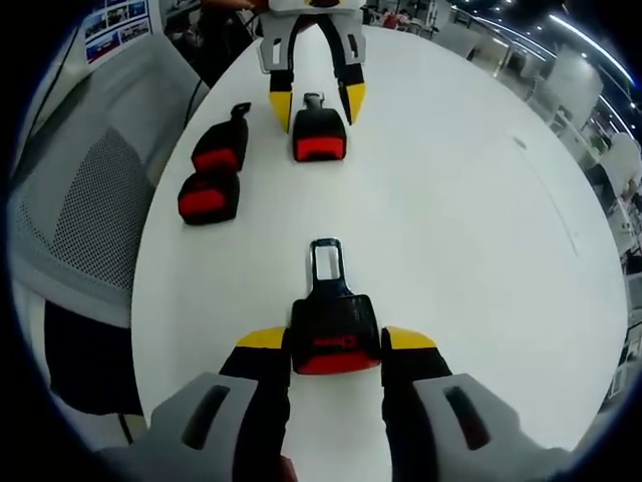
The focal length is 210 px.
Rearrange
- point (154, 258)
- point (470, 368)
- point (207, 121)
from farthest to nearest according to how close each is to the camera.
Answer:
point (207, 121) → point (154, 258) → point (470, 368)

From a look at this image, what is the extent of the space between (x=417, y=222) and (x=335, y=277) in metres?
0.092

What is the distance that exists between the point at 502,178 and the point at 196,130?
1.480 feet

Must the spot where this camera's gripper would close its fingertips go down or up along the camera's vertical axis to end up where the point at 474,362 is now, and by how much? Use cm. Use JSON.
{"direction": "down", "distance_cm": 3.4}

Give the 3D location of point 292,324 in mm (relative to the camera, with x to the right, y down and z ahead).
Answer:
(-20, 49, 120)

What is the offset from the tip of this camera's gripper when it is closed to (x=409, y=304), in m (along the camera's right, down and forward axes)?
(0.057, -0.016, 0.017)

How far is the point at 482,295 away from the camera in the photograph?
14.6 cm

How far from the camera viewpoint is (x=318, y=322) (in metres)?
0.116

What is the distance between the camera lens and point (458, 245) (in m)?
0.167

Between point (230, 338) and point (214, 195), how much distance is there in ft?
0.350

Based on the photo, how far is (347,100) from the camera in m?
0.180

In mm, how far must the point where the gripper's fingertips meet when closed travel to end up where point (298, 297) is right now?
37

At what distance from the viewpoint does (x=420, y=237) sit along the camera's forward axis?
0.169m

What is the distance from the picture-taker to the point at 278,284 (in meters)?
0.145

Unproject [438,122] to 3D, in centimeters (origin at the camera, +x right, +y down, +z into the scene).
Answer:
(17.3, -18.5, 25.7)

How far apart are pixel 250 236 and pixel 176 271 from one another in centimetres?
7.3

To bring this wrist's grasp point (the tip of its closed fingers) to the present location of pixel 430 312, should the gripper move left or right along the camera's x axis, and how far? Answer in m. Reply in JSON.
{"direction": "right", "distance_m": 0.074}

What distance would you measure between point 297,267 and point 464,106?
0.438 m

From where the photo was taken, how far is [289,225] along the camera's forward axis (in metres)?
0.168

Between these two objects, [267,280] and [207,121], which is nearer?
[267,280]

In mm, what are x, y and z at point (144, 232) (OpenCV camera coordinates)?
(-185, -10, 160)

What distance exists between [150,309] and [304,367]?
137 millimetres

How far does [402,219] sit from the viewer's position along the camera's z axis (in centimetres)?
17.7

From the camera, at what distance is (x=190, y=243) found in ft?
0.514

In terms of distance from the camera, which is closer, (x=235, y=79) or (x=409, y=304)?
(x=409, y=304)

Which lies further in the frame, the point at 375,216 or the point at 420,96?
the point at 420,96

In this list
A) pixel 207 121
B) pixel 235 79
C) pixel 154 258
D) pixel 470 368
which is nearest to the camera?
pixel 470 368
